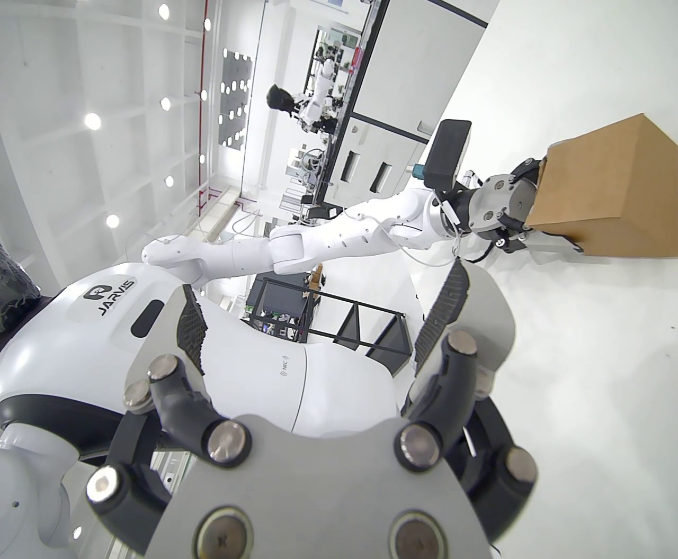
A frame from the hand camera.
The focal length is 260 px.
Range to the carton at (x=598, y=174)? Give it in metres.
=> 0.171 m
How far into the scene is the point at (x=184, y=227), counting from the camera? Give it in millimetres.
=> 6380 mm
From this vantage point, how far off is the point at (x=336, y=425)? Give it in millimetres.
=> 402 mm
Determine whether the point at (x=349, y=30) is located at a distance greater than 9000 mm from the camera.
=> no
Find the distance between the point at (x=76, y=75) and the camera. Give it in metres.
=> 3.569 m
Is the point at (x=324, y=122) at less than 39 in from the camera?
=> no
